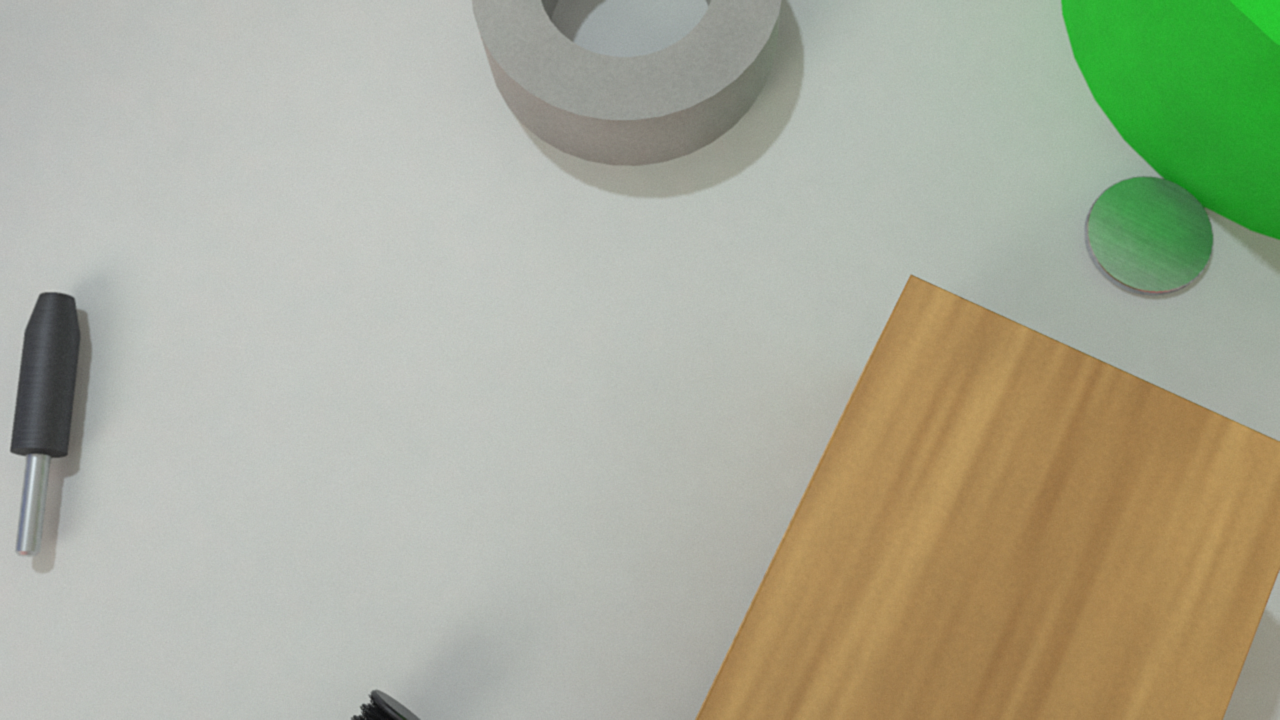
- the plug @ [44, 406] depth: 22.1 cm
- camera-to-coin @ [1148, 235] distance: 22.9 cm
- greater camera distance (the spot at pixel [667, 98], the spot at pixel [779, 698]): The spot at pixel [667, 98]
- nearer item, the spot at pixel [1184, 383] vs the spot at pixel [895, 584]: The spot at pixel [895, 584]
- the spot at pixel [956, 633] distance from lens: 16.4 cm
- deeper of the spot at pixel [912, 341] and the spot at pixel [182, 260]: The spot at pixel [182, 260]
